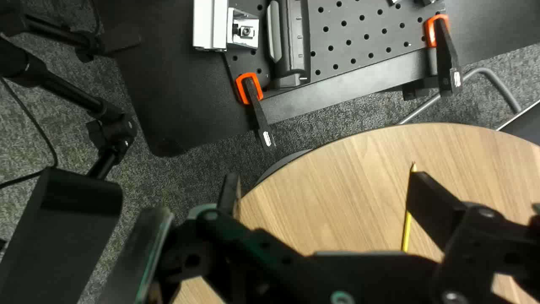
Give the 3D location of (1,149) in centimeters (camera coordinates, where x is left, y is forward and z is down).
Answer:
(99.4, 113.9, -1.5)

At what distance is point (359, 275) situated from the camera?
0.288 ft

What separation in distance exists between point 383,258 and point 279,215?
1.367 ft

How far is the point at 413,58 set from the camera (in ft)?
1.551

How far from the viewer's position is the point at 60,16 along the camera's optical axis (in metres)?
1.075

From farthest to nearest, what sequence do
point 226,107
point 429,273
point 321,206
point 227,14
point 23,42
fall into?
point 23,42, point 321,206, point 226,107, point 227,14, point 429,273

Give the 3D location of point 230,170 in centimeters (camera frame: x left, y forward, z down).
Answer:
(16.9, 125.6, 6.9)

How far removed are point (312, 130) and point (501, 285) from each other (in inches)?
32.13

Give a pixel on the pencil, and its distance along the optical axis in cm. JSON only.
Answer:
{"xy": [407, 230], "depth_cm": 52.9}

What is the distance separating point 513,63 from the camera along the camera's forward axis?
1.326 metres

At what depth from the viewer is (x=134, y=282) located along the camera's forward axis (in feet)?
0.270

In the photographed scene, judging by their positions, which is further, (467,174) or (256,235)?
(467,174)

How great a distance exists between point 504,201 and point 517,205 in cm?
2.8

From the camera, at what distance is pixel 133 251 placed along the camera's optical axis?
0.309 feet

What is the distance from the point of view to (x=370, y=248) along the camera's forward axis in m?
0.529

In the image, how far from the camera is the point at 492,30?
1.569ft

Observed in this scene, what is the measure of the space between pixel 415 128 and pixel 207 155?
883mm

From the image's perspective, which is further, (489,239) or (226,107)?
(226,107)
